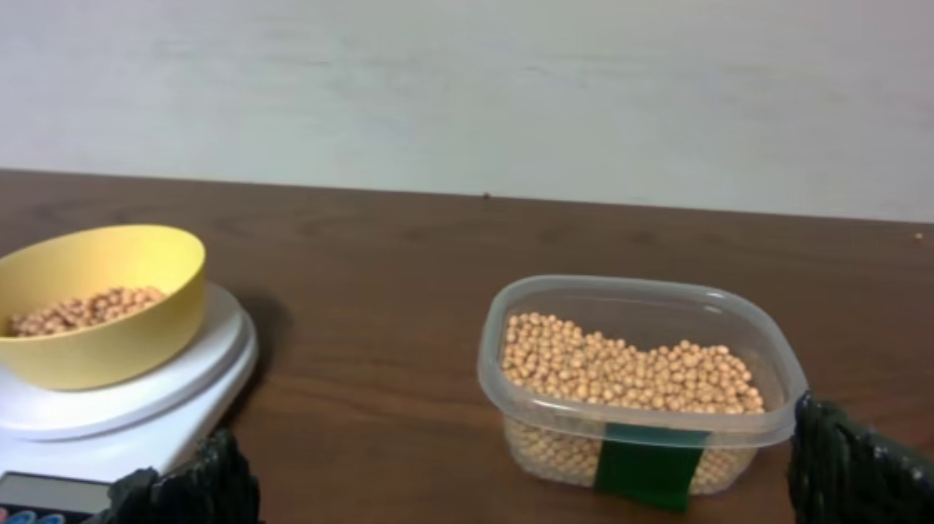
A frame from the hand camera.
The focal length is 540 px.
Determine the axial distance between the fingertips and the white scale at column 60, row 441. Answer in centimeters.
14.3
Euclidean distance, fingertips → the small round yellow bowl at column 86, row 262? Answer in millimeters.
362
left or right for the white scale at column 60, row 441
left
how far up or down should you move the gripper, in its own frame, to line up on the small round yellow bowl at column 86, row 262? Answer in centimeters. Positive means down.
6.0
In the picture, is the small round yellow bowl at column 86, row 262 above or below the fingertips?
above
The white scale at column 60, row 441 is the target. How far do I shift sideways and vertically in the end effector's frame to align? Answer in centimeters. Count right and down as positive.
(-22.8, 12.0)
